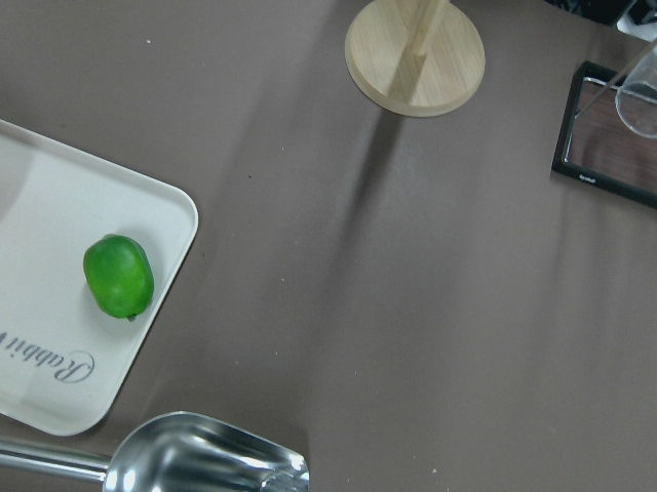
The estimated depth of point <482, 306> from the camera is 43.3 centimeters.
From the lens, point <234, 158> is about 45.7 centimeters away.
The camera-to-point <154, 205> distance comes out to 43.4 centimeters.
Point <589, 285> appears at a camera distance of 44.8 centimeters.
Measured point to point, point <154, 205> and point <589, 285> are 41.3 centimeters apart.
